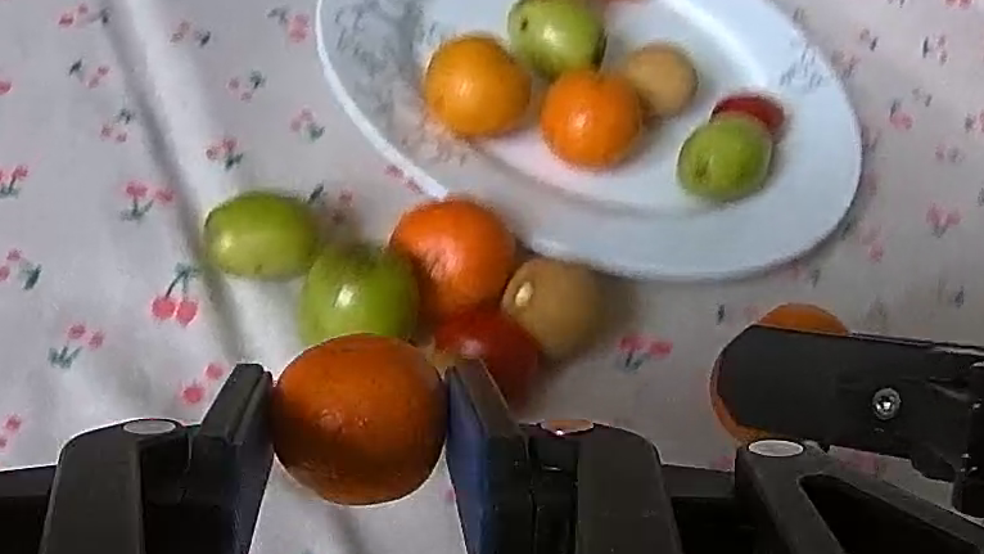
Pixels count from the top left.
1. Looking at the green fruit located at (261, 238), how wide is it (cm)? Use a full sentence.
The width of the green fruit located at (261, 238) is 3.0 centimeters.
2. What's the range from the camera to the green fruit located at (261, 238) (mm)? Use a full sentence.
The camera is separated from the green fruit located at (261, 238) by 249 millimeters.
